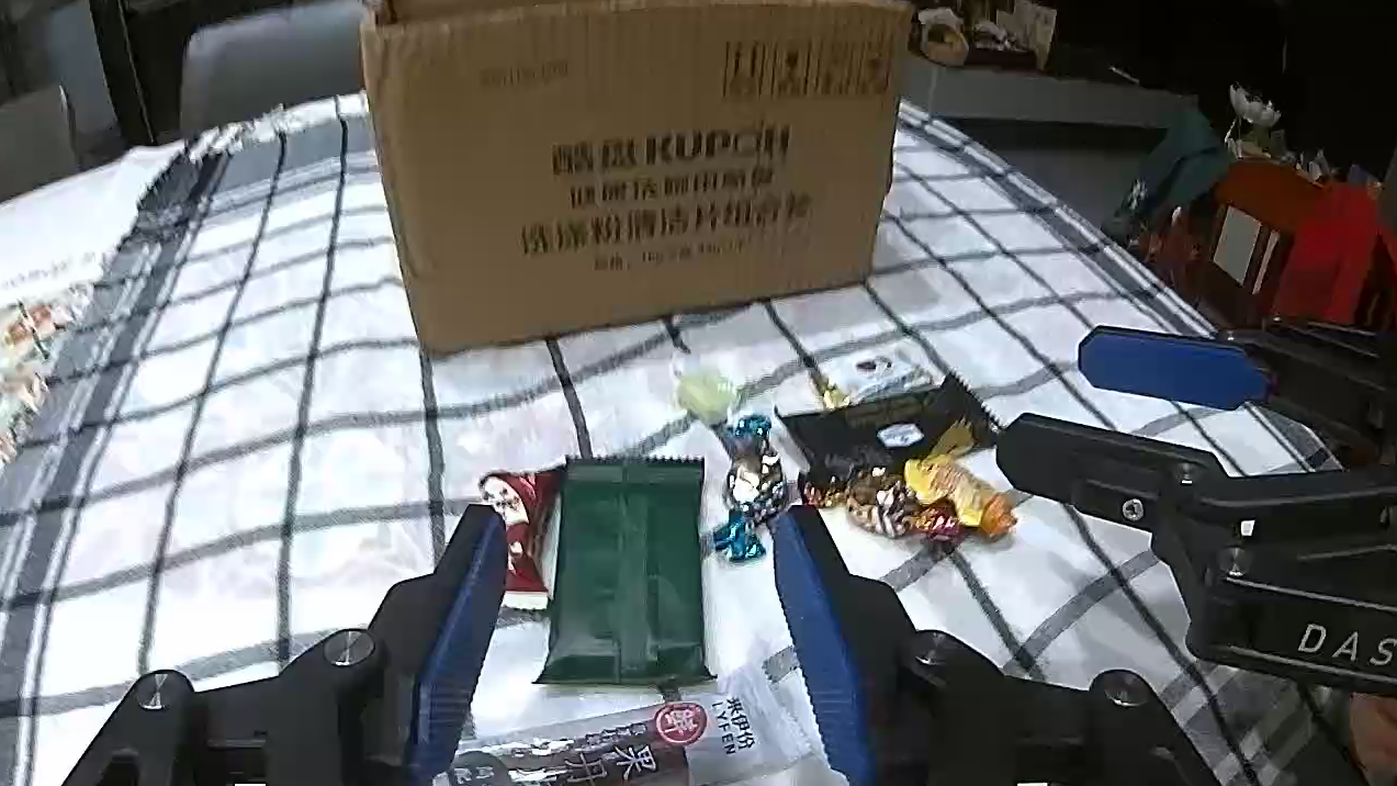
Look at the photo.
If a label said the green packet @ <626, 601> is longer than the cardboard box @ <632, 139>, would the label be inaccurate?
yes
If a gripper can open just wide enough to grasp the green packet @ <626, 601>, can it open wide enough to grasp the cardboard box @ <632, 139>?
no
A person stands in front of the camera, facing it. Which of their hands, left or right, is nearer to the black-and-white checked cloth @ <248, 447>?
right
